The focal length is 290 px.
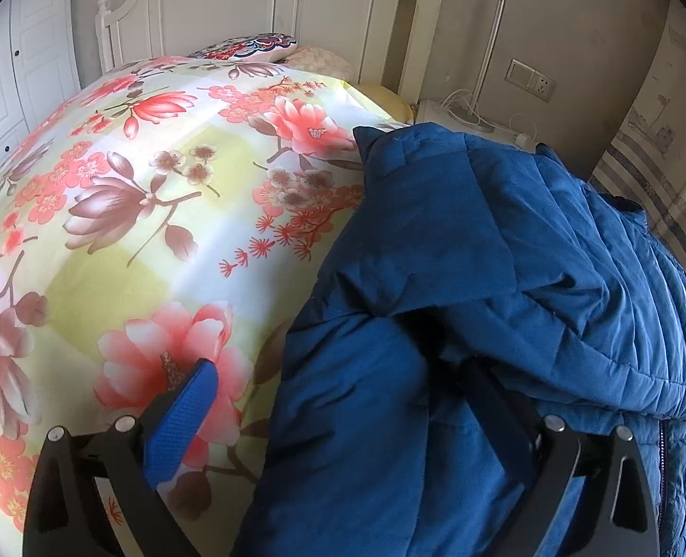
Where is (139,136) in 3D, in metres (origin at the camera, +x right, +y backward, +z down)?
(-0.143, -0.153, -0.101)

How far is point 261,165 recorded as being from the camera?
19.4 cm

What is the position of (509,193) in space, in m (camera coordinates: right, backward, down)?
(0.072, -0.108, -0.037)

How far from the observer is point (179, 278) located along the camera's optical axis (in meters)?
0.14

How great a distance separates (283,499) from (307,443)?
1.9 cm

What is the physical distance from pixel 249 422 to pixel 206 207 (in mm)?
123

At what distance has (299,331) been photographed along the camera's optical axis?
0.10m

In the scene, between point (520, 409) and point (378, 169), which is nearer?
point (520, 409)

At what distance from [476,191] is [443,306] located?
0.06 m

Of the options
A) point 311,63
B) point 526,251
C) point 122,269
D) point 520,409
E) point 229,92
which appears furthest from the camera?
point 311,63

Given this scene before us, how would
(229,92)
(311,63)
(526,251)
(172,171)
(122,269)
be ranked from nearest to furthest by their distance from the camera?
(526,251), (122,269), (172,171), (229,92), (311,63)

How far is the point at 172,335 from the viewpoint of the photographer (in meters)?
0.12

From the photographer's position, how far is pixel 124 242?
125 millimetres

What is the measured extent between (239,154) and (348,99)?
17.0cm

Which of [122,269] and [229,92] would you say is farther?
[229,92]

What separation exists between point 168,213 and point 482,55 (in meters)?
1.02

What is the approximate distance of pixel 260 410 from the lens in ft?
0.36

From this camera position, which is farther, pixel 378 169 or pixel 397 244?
pixel 378 169

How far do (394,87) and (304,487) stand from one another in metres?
1.05

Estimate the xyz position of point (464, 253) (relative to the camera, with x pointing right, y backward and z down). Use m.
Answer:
(0.041, -0.094, -0.008)

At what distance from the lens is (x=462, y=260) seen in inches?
3.65

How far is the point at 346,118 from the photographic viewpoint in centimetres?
26.7

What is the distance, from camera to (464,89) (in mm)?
774
